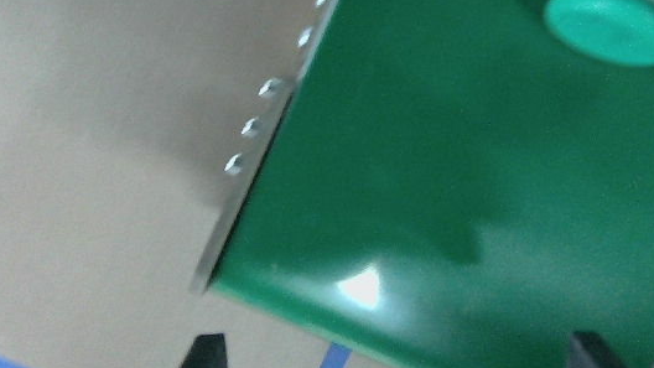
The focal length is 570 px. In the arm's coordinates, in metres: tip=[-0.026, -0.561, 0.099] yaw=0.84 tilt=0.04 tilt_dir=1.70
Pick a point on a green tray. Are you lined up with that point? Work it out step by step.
Green tray: pixel (477, 192)
Where the gripper would land: (390, 304)
Gap right in the picture ≈ 0.029 m
Gap up in the picture ≈ 0.037 m
Picture right, in the arm's axes = (cos(yaw), sin(yaw)) = (cos(0.84), sin(0.84)) = (0.667, 0.745)
Picture up, in the arm's axes = (-sin(yaw), cos(yaw)) = (-0.745, 0.667)
Move = gap right × picture right + gap up × picture up = 0.029 × (0.667, 0.745) + 0.037 × (-0.745, 0.667) = (-0.008, 0.046) m
Target = tip + move = (-0.026, -0.561) + (-0.008, 0.046) = (-0.034, -0.515) m
Distance to move = √((-0.008)² + 0.046²) = 0.047 m
Lined up (within 0.02 m)? 0.047 ≥ 0.02, so no
